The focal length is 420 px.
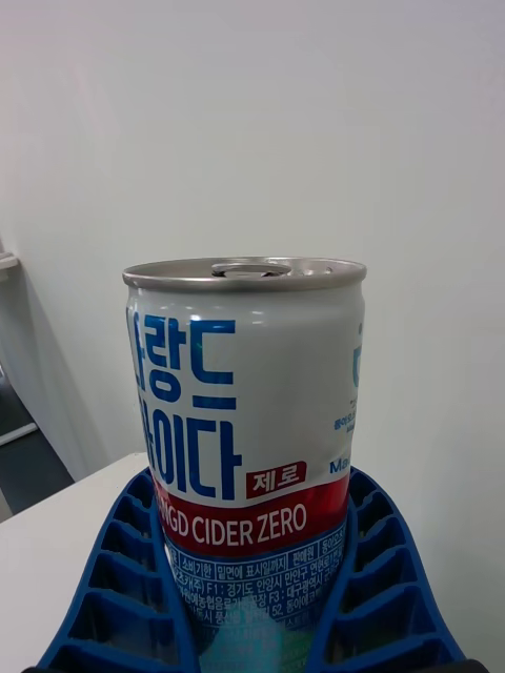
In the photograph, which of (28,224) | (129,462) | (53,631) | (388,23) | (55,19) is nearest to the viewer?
(388,23)

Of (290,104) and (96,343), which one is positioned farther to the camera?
(96,343)

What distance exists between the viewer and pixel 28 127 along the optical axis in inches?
30.01

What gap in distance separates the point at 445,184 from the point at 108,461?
1127 mm

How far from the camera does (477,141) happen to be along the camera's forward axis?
0.218 metres

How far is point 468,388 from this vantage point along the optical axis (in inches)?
10.43

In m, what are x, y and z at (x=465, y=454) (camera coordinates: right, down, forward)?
(0.149, 0.079, 0.281)

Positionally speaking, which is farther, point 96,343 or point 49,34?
point 96,343

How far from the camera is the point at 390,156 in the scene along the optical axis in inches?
10.07

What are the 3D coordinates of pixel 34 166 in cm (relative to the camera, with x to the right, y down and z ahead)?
(-42.4, -34.3, 81.2)

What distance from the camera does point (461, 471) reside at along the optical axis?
288mm

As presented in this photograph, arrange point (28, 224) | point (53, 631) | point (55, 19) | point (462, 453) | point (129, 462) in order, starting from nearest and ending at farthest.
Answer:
point (462, 453) < point (53, 631) < point (55, 19) < point (129, 462) < point (28, 224)

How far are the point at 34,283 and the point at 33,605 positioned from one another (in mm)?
880

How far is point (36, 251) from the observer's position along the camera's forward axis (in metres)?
1.021

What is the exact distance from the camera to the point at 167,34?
380 mm

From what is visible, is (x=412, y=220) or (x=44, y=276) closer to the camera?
(x=412, y=220)

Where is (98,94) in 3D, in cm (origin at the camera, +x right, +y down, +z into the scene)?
(-18.9, -31.0, 51.6)

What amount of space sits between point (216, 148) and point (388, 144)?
0.584 feet

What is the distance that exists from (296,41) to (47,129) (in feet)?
1.879

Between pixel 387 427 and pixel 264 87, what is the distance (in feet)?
0.920

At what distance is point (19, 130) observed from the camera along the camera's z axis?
811 mm

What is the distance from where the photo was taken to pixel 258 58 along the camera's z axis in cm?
31.0

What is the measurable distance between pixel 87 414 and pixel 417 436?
1.044m
